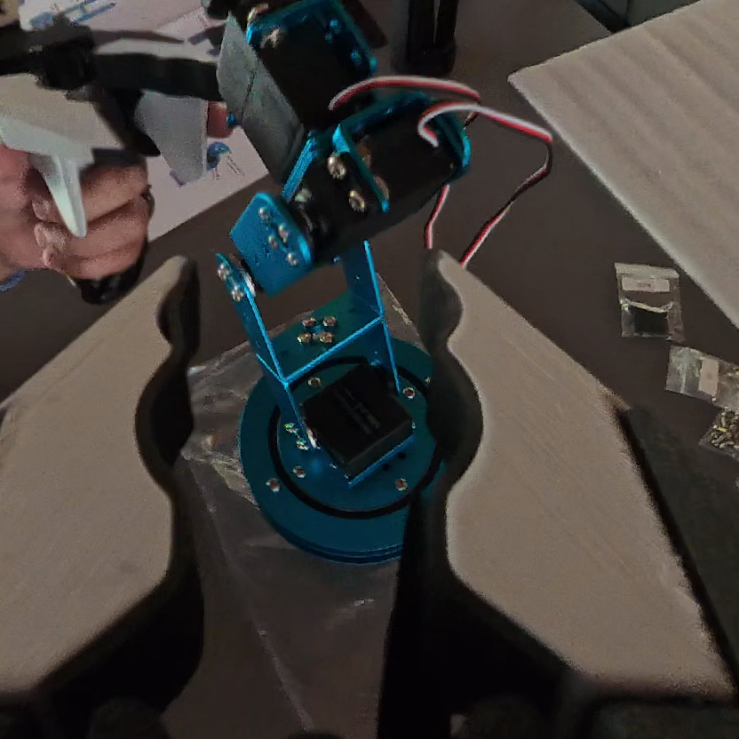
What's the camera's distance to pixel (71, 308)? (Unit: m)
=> 0.489 meters, roughly.
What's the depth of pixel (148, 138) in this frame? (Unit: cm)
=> Its depth is about 31.3 centimeters.
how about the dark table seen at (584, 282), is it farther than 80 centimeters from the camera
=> nope
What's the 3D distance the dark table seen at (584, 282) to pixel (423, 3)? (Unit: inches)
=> Around 9.7 inches.
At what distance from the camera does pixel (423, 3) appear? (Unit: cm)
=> It's roughly 53.5 centimeters from the lens.
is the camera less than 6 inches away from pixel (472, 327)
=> yep
